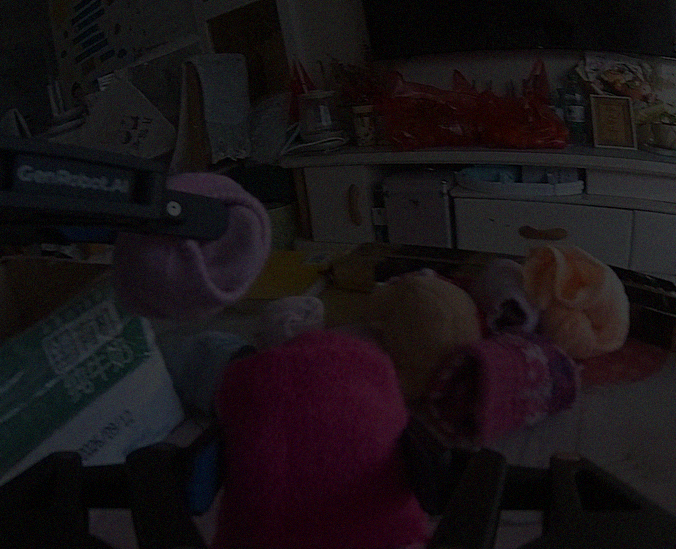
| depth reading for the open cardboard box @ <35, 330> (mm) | 225 |
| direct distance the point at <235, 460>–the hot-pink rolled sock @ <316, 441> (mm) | 21 |
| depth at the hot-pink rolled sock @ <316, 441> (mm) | 104 |
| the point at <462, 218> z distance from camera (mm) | 1375 |
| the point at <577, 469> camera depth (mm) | 75 |
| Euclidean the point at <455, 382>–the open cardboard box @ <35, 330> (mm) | 263 |
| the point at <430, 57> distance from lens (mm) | 1499 |
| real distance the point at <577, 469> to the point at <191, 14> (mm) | 2414 |
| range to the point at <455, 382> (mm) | 280 |
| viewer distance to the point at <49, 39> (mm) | 3866 |
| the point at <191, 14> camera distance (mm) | 1923 |
